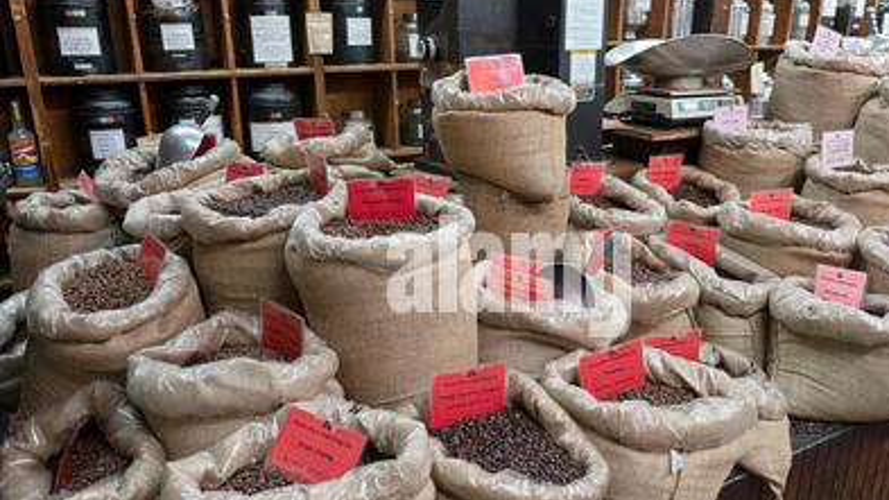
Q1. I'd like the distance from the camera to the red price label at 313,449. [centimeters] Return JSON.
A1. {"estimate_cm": 156}

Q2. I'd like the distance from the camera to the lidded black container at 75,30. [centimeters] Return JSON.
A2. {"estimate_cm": 350}

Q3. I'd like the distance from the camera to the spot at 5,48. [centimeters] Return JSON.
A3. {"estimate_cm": 361}

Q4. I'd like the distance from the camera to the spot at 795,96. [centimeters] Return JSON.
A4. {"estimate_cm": 311}

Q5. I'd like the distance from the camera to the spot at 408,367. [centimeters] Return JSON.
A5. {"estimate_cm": 189}

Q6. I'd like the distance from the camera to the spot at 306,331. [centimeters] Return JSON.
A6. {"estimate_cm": 183}

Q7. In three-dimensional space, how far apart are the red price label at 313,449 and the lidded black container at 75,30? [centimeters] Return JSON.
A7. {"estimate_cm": 265}

